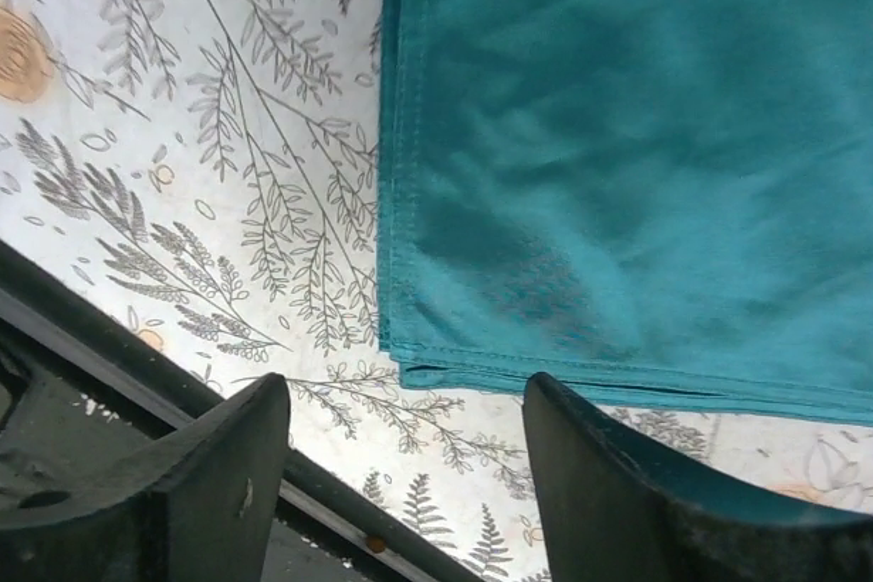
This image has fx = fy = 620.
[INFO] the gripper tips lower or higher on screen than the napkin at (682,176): lower
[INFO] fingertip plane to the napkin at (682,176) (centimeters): 6.3
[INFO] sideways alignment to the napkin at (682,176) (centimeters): 8.1 to the right
